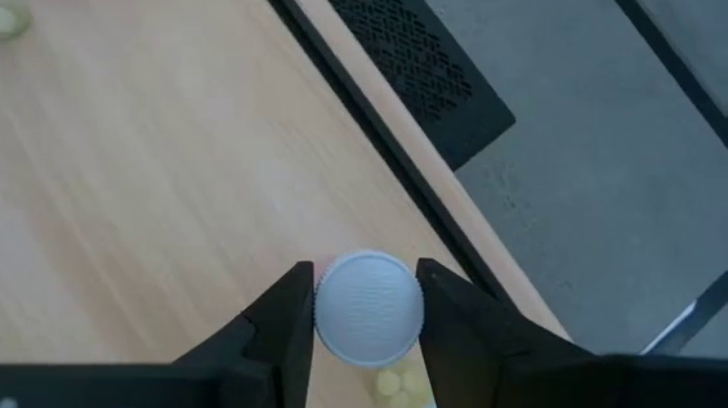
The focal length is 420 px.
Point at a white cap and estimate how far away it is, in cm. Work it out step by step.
Location: (369, 291)
Endpoints: (369, 251), (369, 366)
Span in the image = 366 − 251 = 115 px
True span ≈ 2.5 cm
Distance from the camera = focal length × true span / span in the image = 420 × 2.5 / 115 = 9.1 cm
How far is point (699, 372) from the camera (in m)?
0.035
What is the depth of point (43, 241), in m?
0.173
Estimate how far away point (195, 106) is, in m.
0.190
